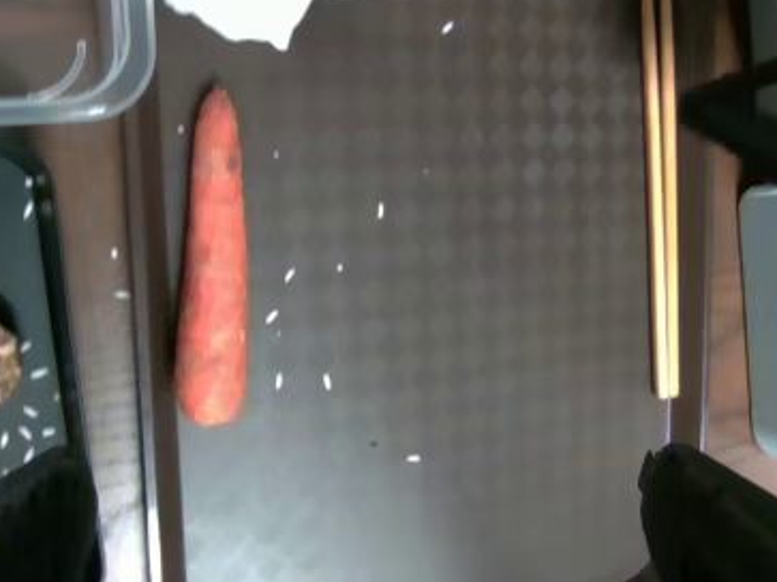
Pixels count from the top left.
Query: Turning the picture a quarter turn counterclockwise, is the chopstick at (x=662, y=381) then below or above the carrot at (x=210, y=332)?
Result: Above
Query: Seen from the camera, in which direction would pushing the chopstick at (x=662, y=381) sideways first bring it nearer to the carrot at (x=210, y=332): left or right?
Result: Left
